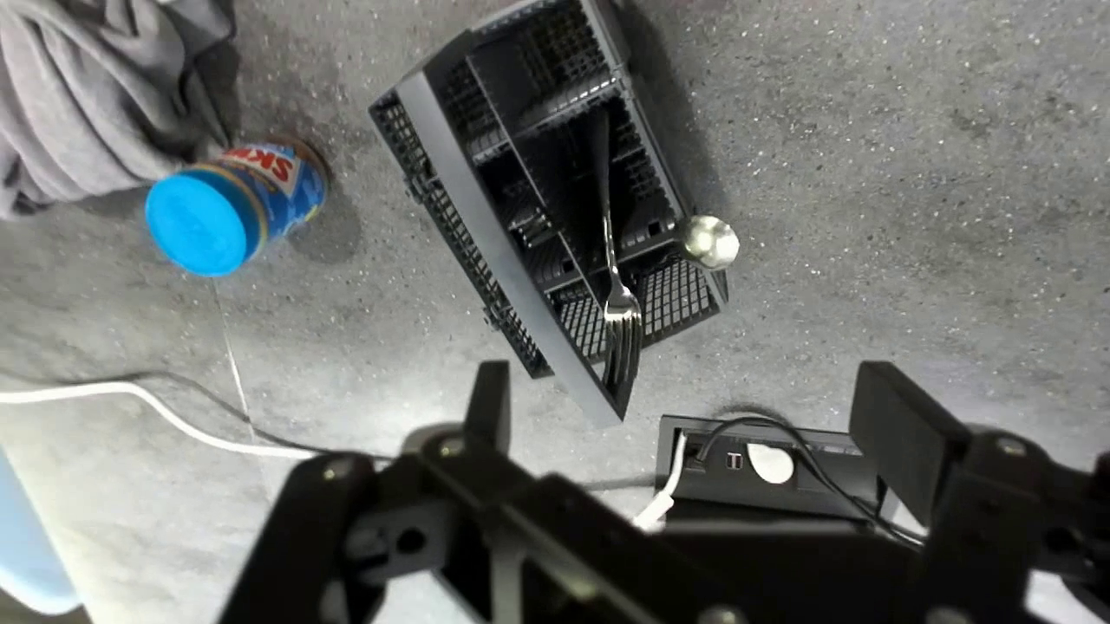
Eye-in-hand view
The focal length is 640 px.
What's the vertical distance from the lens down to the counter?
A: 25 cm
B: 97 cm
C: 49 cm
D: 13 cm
C
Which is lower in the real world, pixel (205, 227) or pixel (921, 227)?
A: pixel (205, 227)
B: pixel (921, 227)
B
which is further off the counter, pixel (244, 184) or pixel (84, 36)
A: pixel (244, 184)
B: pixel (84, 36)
A
